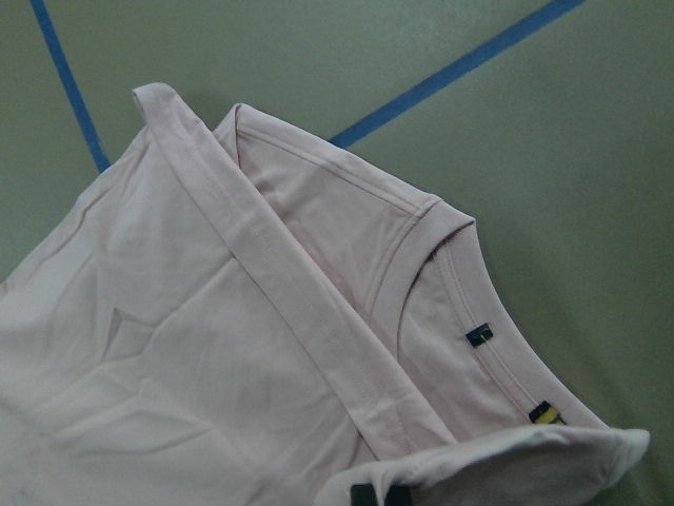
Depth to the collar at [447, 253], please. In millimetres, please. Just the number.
262
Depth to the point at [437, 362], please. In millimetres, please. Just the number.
255
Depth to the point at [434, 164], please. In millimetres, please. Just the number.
270
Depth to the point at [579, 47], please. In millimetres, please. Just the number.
257
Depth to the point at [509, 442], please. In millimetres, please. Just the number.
186
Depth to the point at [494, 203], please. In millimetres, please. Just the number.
259
